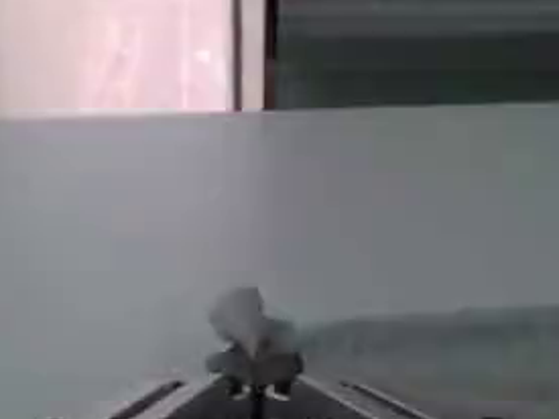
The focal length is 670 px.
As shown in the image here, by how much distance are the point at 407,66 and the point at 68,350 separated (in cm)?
121.7

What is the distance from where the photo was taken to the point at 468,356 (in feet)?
0.784

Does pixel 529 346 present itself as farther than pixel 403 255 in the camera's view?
No

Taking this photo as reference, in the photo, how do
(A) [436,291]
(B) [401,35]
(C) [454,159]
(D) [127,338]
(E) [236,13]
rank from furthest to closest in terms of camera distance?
(E) [236,13]
(B) [401,35]
(C) [454,159]
(A) [436,291]
(D) [127,338]

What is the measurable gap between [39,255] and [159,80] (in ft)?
4.346

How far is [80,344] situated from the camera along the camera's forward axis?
0.237 meters

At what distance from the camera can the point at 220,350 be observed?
0.223m

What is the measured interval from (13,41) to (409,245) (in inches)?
56.42

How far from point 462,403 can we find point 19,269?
0.592 ft

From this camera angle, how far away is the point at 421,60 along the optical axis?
135.6 cm

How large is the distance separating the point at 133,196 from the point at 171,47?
126.0 cm

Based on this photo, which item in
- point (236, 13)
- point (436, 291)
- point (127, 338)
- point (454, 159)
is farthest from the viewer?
point (236, 13)

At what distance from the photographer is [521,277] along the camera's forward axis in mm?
282

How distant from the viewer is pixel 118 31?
1.503 meters

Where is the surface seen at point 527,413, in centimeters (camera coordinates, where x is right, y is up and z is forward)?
(7.6, -6.3, 21.7)

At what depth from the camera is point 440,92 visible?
139.7cm

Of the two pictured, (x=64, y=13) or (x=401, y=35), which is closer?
(x=401, y=35)

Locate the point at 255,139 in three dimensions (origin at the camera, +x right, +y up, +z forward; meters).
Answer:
(-0.015, 0.042, 0.397)

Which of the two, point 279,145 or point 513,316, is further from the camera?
point 279,145

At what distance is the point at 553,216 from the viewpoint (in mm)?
327

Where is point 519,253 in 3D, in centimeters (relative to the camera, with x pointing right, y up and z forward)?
(10.2, -1.9, 29.9)

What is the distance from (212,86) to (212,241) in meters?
1.323

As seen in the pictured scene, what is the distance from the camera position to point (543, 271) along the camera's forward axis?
0.287 meters
